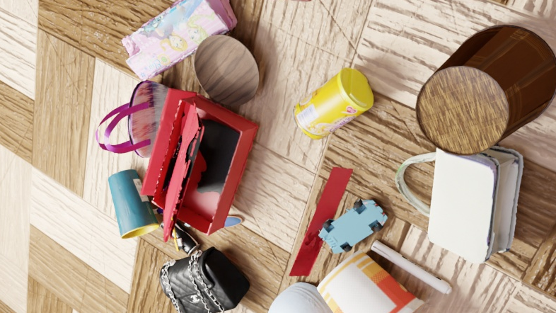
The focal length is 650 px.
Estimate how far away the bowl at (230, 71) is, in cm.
103.8
